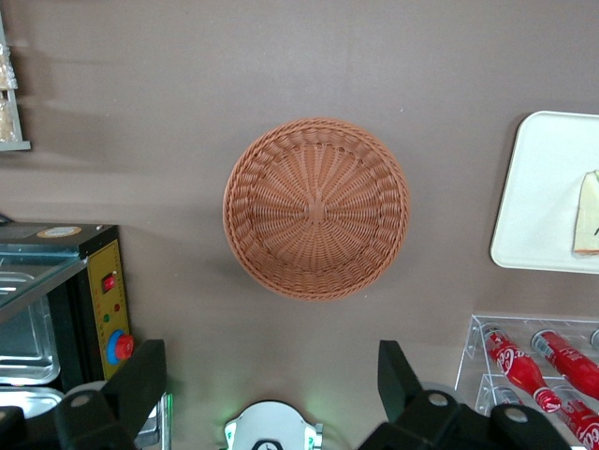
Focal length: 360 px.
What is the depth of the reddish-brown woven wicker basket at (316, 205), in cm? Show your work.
True size ≈ 28.7 cm
Edge pixels: (224, 209), (408, 209)
Size in pixels = 408 − 224 = 184 px
Distance from the camera = focal length × true size / size in pixels = 360 × 28.7 / 184 = 56.2 cm
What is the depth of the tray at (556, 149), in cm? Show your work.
True size ≈ 26.8 cm
Edge pixels: (544, 269), (554, 112)
Size in pixels = √((554 − 544)² + (269 − 112)²) = 157 px
Distance from the camera = focal length × true size / size in pixels = 360 × 26.8 / 157 = 61.5 cm
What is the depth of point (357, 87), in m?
0.57
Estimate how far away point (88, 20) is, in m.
0.54
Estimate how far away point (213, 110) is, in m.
0.58
